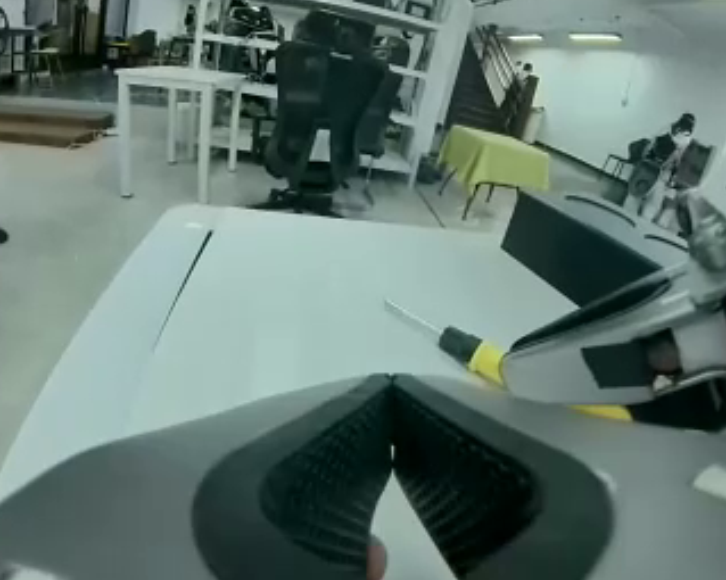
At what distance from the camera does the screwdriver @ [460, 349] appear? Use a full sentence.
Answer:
From the lens, the screwdriver @ [460, 349] is about 19.8 cm away.
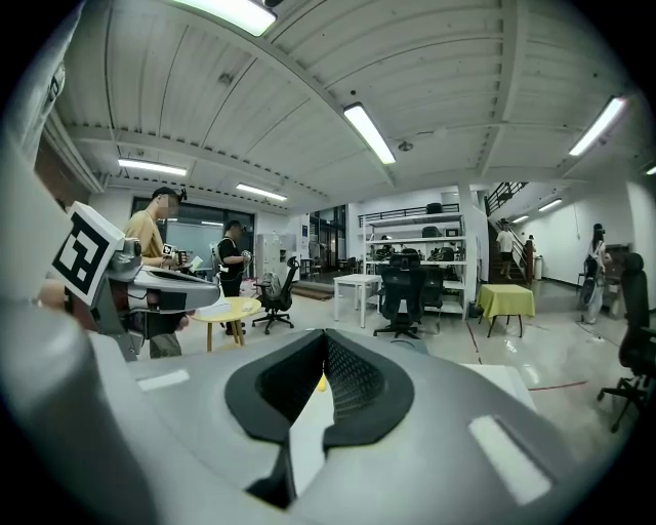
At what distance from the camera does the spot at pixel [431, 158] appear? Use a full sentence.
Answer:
From the lens, the spot at pixel [431, 158] is about 220.7 cm away.
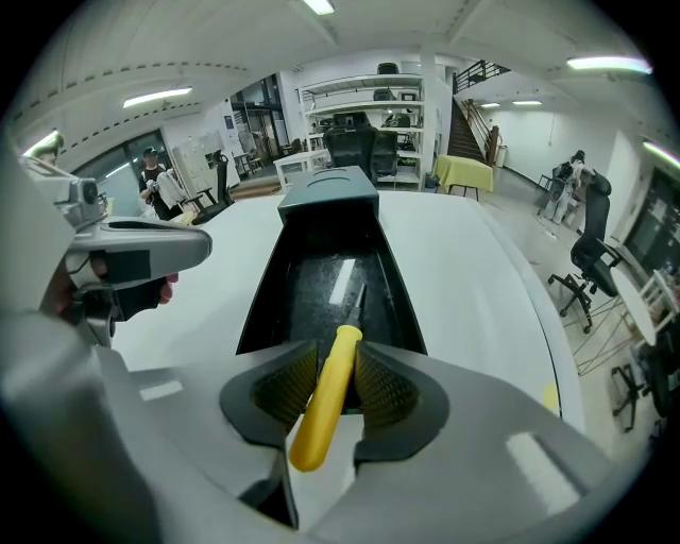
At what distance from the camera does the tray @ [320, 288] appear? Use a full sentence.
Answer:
From the lens, the tray @ [320, 288] is about 19.2 cm away.
